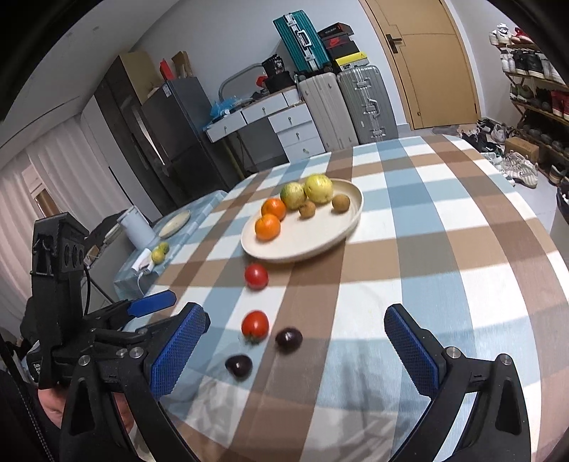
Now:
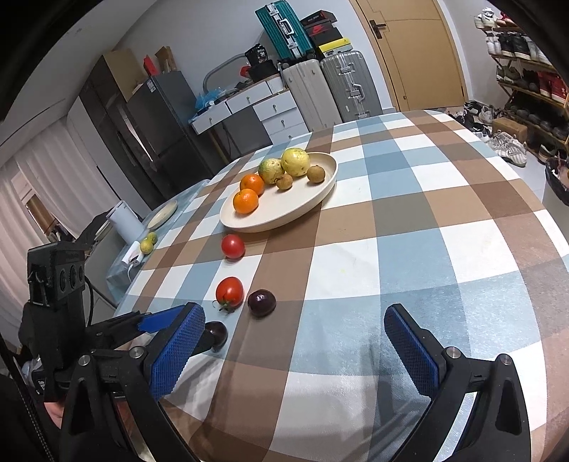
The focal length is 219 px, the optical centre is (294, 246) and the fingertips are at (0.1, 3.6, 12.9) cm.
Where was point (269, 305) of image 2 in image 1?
[296, 342]
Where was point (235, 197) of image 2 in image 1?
[257, 223]
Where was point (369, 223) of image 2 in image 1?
[393, 263]
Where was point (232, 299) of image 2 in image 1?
[258, 334]
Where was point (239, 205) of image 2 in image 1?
[261, 231]
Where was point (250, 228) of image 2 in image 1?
[275, 259]
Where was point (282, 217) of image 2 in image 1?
[308, 251]
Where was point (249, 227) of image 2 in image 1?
[274, 259]
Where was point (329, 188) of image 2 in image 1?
[355, 221]
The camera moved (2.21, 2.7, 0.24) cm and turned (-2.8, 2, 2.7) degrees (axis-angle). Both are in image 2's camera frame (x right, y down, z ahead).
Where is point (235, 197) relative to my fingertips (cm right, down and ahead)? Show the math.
Match in image 1: (257, 223)
Lens distortion: too large to triangulate
Depth by eye ≈ 33.6 cm
Right of the camera ≈ -9.5 cm
Down from the camera ≈ -7.8 cm
From the fingertips = (right, down, depth) − fingertips = (-9.5, -7.8, 33.6) − (0.1, 3.6, 12.9) = (-9.6, -11.4, 20.7) cm
Between the fingers? no
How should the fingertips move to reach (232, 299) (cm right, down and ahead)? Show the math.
Match in image 1: (258, 334)
Lens distortion: too large to triangulate
Depth by eye ≈ 20.5 cm
Right of the camera ≈ -6.2 cm
Down from the camera ≈ 5.2 cm
From the fingertips = (right, down, depth) − fingertips = (-6.2, 5.2, 20.5) − (0.1, 3.6, 12.9) = (-6.3, 1.6, 7.6) cm
Between the fingers? no
